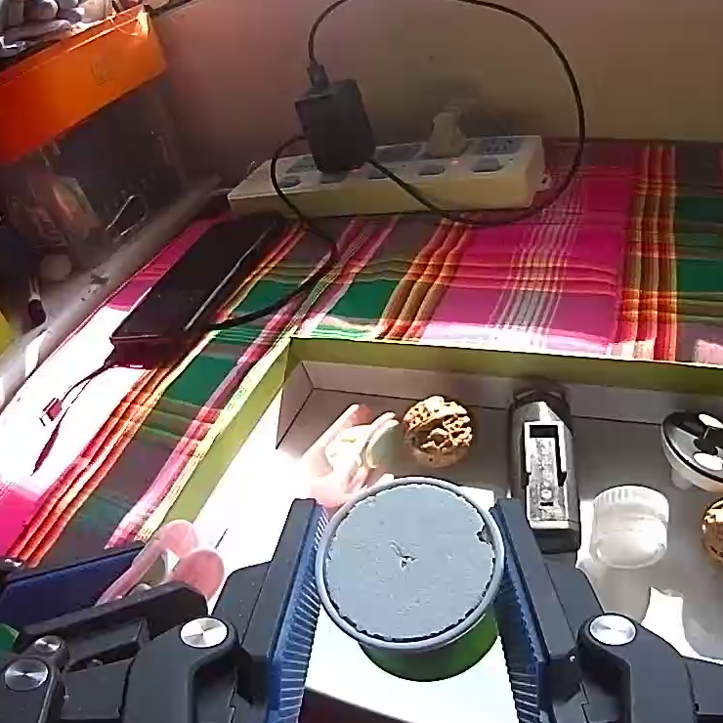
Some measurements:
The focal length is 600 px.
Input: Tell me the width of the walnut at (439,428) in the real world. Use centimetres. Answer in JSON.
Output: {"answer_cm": 2.7}
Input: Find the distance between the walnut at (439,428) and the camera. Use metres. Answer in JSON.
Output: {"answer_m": 0.237}
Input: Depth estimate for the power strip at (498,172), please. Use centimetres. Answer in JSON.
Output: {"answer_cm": 39.1}
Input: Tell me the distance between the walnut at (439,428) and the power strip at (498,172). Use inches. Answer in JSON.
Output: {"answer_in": 8.9}
